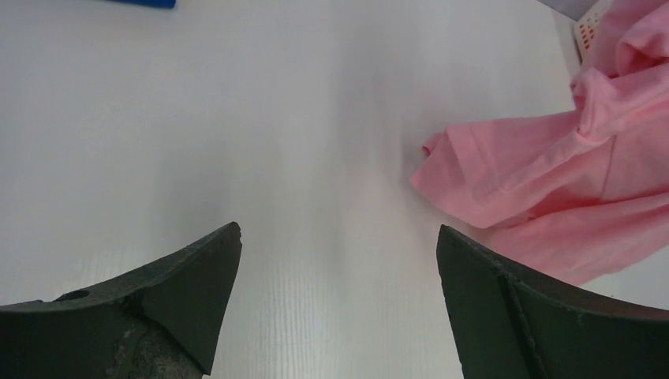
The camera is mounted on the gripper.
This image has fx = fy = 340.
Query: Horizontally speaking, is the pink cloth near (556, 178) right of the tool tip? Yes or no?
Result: Yes.
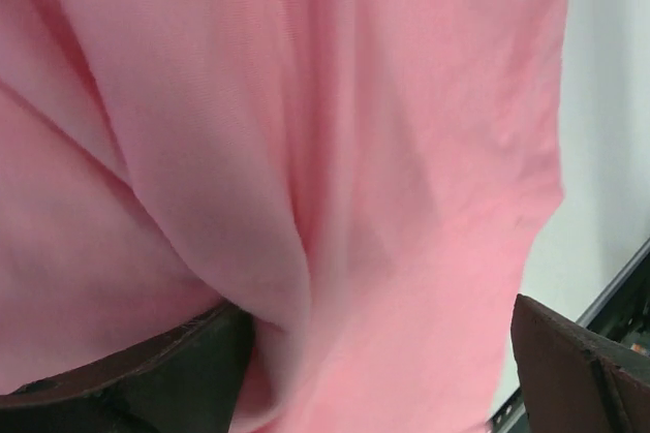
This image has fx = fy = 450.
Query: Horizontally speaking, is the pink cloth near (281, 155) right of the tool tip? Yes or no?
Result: No.
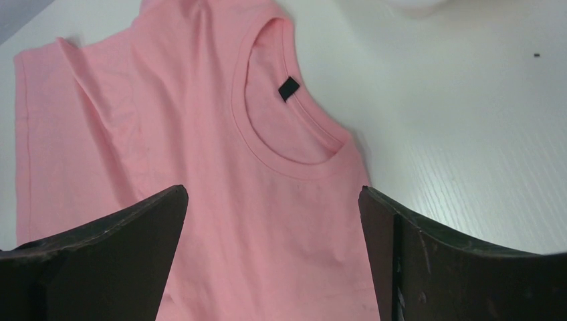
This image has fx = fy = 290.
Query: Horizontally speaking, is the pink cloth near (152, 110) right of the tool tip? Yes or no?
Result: No.
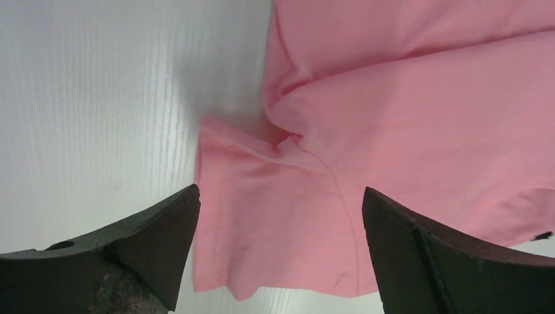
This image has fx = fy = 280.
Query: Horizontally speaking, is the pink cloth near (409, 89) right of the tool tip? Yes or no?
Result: Yes.
